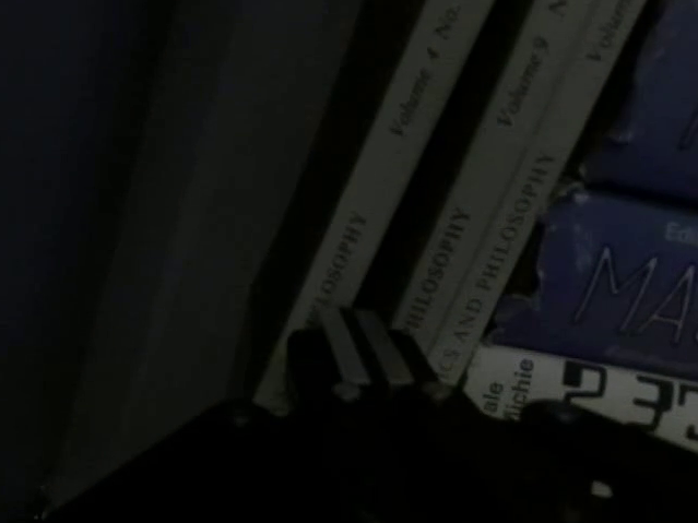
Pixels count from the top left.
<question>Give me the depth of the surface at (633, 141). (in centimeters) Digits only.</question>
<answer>15.7</answer>
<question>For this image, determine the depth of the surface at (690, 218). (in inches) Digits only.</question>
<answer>6.5</answer>
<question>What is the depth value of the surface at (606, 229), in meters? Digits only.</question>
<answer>0.165</answer>
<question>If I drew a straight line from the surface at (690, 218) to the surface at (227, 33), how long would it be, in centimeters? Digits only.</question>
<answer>18.8</answer>
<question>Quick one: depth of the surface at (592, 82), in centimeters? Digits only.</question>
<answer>15.3</answer>
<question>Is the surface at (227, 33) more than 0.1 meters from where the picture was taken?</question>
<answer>Yes</answer>
